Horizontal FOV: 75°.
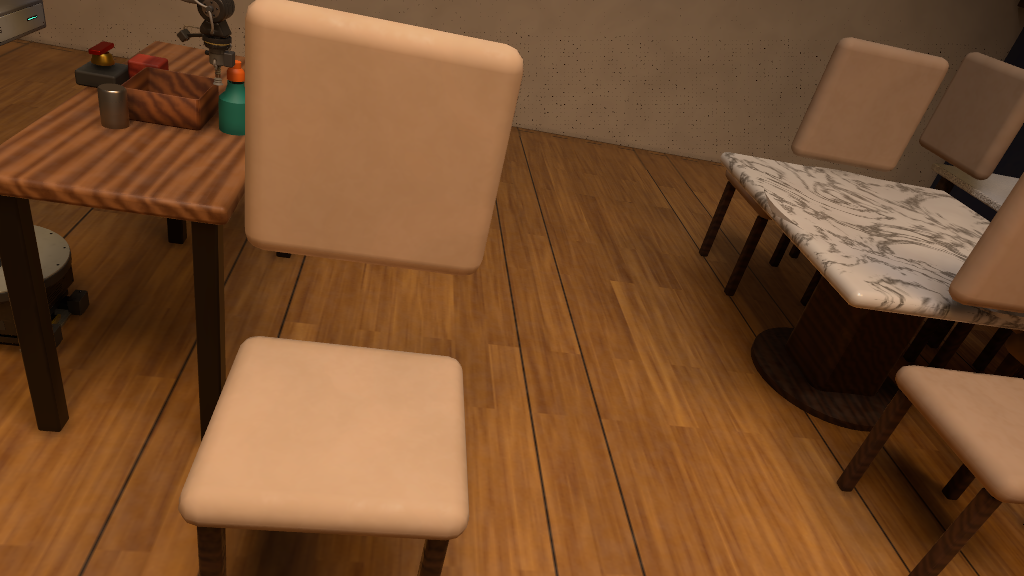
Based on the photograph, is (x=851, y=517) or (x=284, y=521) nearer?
(x=284, y=521)

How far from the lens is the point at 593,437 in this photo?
2329 mm

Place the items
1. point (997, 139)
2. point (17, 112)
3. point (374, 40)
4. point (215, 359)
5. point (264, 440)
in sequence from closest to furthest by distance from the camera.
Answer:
point (374, 40)
point (264, 440)
point (215, 359)
point (997, 139)
point (17, 112)

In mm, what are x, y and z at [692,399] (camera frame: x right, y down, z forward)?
(709, 438, 2631)

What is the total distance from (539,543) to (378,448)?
2.493ft

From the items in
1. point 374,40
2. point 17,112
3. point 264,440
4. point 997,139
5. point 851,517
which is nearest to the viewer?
point 374,40

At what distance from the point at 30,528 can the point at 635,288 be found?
2500mm

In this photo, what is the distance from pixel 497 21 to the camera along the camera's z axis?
4545 millimetres

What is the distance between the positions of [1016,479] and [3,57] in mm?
5304

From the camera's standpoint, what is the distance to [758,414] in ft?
8.661

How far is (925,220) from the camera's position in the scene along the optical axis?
270.9cm

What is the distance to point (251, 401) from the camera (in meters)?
1.405

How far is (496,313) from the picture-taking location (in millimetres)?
2849

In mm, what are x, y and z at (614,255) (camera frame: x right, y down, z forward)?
(542, -172, 3541)

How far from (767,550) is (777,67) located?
389.8 cm

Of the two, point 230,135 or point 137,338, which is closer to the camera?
point 230,135

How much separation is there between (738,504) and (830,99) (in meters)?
1.738

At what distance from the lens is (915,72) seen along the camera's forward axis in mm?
2797

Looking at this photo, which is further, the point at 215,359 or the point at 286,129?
the point at 215,359

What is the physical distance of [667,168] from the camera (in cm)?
490.9

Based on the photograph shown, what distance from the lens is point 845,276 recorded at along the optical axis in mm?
2078

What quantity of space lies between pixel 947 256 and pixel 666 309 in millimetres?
1154

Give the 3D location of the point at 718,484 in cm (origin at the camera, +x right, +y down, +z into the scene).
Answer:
(69.8, 66.4, 226.5)
